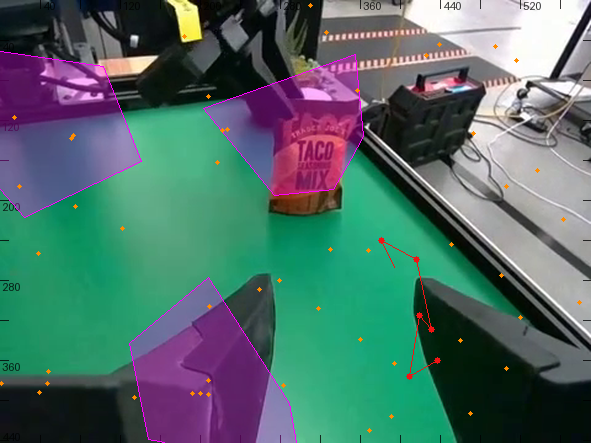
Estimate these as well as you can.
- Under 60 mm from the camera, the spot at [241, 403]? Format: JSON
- {"estimate": false}
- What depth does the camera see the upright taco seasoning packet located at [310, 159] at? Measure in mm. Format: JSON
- {"estimate_mm": 375}
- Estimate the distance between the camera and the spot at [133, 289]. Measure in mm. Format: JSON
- {"estimate_mm": 338}
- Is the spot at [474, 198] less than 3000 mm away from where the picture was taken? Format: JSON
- {"estimate": true}
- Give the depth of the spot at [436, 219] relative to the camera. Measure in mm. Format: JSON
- {"estimate_mm": 428}
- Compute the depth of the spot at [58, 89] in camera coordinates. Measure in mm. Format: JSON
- {"estimate_mm": 520}
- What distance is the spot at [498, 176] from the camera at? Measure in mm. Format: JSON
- {"estimate_mm": 2197}
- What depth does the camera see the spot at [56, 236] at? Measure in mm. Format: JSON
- {"estimate_mm": 371}
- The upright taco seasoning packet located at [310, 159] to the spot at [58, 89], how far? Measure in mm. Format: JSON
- {"estimate_mm": 366}
